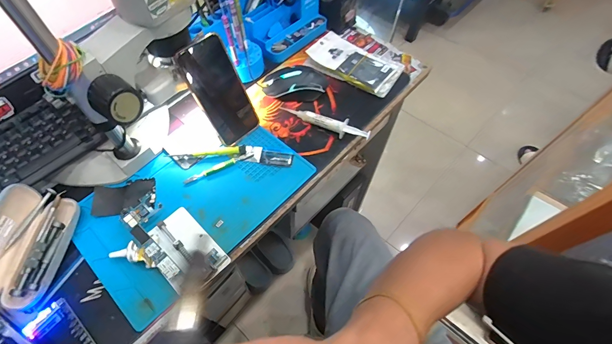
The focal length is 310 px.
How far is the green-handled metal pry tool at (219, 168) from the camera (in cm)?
50.3
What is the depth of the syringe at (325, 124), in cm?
53.3
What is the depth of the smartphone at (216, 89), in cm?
48.9
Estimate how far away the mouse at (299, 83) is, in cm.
56.6
